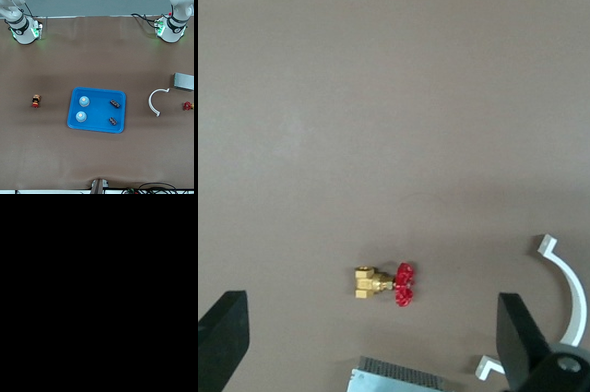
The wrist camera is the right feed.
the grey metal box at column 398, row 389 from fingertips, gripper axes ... 0 inches right; 10 inches down; 13 inches forward
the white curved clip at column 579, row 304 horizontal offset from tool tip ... 9 inches right
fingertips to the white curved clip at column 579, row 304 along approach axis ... 14 inches
